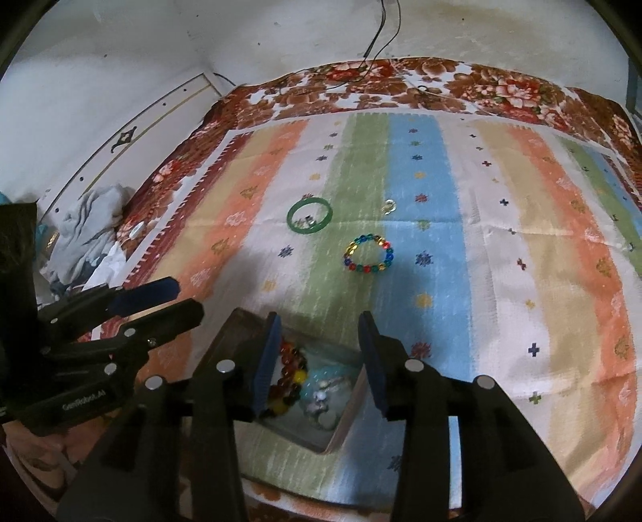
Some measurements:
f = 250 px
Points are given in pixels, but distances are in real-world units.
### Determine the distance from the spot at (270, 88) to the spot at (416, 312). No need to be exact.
around 104 cm

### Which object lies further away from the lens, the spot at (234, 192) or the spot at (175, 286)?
the spot at (234, 192)

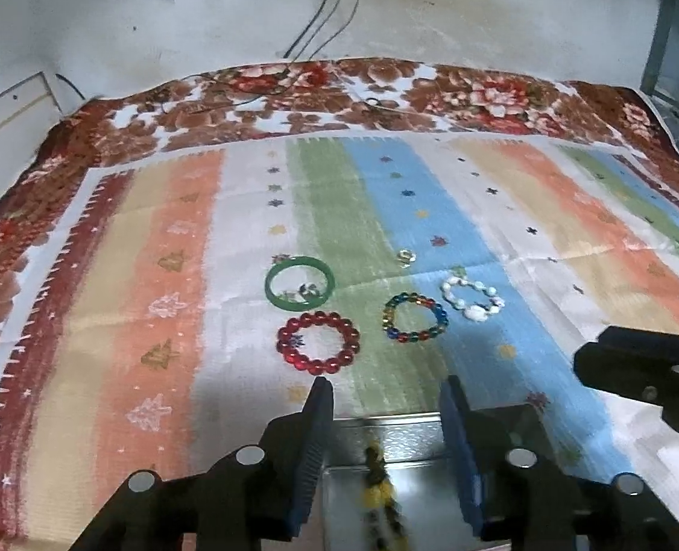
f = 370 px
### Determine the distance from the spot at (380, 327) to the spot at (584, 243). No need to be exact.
around 34 cm

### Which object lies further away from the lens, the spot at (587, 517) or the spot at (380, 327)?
the spot at (380, 327)

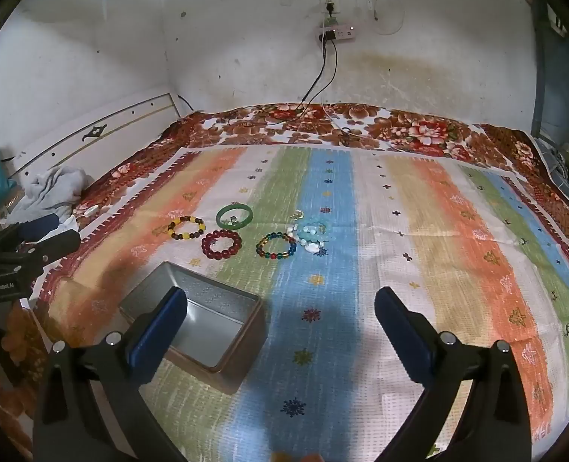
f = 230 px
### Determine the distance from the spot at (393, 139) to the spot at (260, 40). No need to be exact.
around 82 cm

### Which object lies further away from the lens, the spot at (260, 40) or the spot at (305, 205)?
the spot at (260, 40)

